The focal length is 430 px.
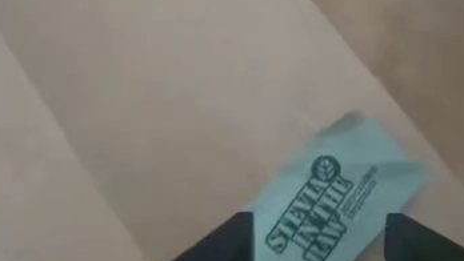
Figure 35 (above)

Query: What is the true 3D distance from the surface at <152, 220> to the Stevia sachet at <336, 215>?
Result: 2.4 inches.
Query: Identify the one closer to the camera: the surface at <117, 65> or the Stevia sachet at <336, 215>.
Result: The Stevia sachet at <336, 215>.
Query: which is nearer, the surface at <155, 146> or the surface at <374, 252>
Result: The surface at <374, 252>.
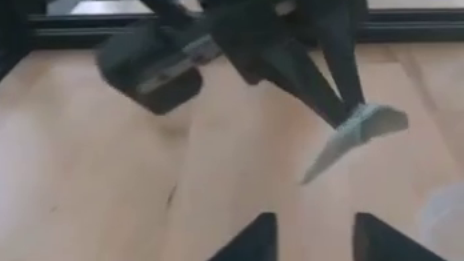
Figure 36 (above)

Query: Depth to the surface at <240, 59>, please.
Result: 8.6 inches.
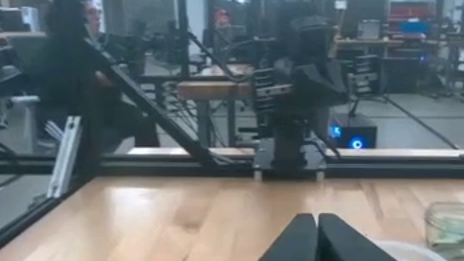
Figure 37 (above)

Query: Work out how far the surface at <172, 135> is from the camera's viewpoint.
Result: 30.4 inches.
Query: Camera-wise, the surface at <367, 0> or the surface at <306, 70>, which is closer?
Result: The surface at <306, 70>.
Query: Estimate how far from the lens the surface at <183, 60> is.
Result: 92.5 inches.
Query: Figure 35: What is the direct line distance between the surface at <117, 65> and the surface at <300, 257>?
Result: 3.7 inches.
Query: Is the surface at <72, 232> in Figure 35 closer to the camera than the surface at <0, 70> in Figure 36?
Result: Yes.
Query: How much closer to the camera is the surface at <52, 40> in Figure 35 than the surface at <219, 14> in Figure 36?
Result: 1.6 inches.
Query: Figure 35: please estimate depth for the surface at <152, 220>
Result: 5.8 inches.
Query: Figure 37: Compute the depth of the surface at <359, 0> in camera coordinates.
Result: 188.0 inches.
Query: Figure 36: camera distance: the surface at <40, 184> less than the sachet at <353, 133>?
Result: No.
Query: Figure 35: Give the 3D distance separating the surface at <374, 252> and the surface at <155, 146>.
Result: 3.2 inches.
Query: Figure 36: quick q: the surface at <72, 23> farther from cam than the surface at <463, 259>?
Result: Yes.
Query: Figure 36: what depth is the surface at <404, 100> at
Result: 17.4 inches.
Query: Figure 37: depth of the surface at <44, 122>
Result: 36.8 inches.
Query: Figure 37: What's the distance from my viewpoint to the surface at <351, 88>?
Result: 24.0 inches.
